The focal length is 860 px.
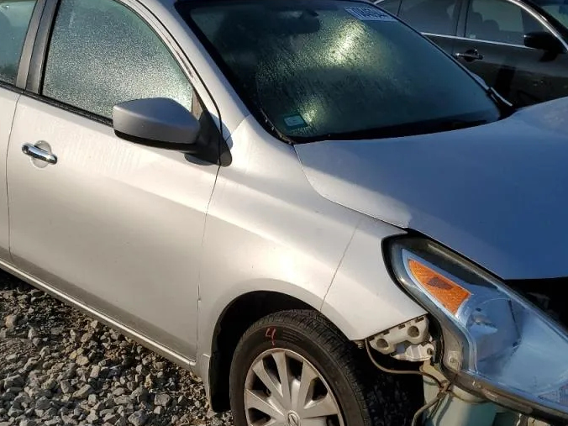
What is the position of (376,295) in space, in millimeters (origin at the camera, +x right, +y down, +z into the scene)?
(273, 247, 2582)

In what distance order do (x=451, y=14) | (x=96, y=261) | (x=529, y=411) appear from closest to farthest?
(x=529, y=411), (x=96, y=261), (x=451, y=14)

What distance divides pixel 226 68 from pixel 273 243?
2.59 ft

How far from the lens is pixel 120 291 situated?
3431mm

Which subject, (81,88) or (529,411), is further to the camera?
(81,88)

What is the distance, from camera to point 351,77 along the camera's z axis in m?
3.56

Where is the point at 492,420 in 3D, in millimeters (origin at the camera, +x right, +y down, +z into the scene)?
(621, 620, 2584)

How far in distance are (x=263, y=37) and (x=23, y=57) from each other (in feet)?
3.85

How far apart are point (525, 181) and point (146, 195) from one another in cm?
136

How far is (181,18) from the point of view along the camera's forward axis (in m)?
3.42

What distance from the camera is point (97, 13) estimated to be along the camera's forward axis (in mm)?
3711

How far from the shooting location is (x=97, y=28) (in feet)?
12.1

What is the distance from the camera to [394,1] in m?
9.07

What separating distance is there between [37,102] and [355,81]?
139cm

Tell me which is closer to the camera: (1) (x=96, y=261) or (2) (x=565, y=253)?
(2) (x=565, y=253)

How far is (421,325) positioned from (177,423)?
141 centimetres

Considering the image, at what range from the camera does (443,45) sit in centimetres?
839

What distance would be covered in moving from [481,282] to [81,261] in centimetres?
174

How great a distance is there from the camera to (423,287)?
2.55 m

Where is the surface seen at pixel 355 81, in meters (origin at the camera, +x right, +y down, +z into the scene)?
(0.28, -0.53, 3.54)

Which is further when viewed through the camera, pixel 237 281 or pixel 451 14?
pixel 451 14

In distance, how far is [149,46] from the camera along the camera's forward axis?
3.45m

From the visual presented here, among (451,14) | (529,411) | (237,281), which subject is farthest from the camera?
(451,14)
